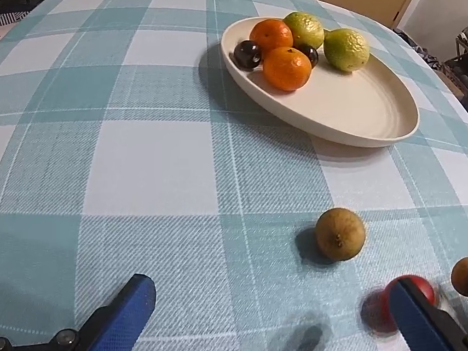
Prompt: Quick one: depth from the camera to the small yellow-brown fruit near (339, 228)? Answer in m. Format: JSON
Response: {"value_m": 0.159}

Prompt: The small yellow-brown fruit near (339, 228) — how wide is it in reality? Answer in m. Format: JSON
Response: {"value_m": 0.030}

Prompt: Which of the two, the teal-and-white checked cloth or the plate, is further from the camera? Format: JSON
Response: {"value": "plate"}

